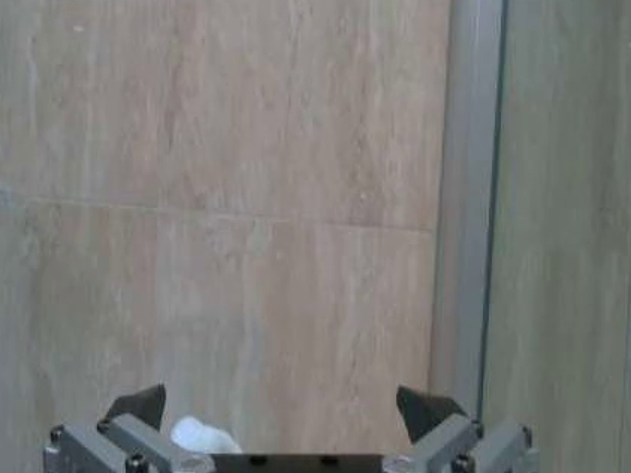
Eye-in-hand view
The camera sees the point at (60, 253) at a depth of 16 inches.
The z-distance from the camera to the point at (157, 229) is 16 inches.
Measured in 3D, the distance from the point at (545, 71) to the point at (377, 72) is 6 inches.
